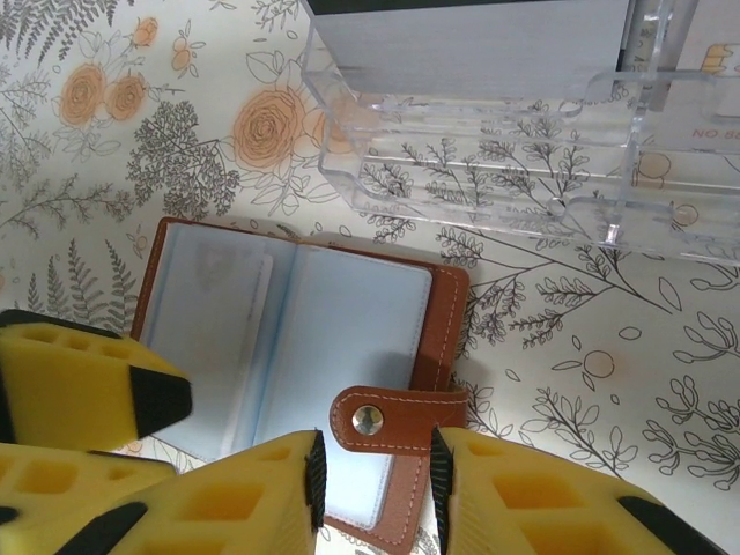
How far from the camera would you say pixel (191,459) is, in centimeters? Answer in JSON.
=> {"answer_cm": 20.2}
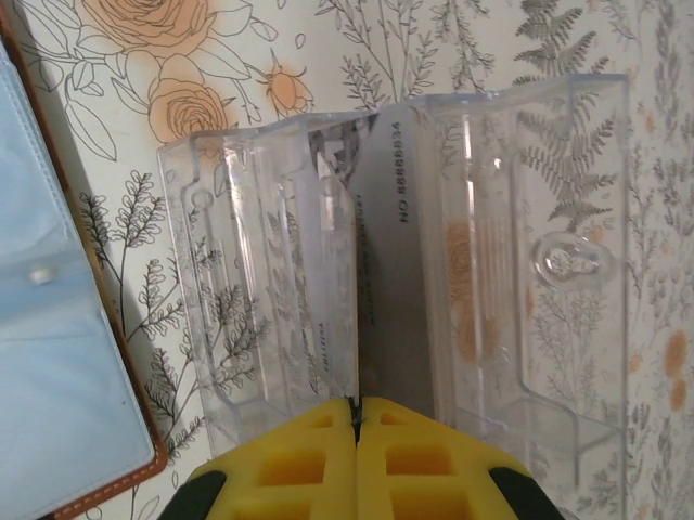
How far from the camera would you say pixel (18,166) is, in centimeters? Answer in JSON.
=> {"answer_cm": 11.1}
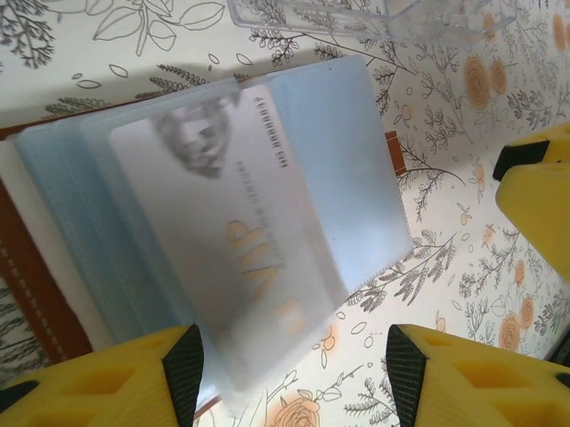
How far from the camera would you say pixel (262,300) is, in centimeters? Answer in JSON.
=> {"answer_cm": 11.2}
